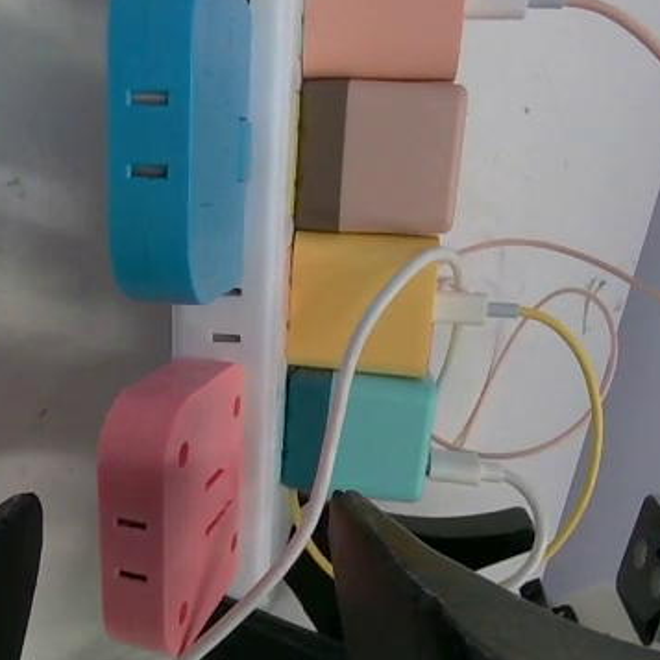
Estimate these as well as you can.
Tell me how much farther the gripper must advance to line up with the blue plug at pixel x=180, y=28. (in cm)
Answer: roughly 5.9 cm
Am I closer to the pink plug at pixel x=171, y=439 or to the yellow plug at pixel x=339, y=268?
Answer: the pink plug
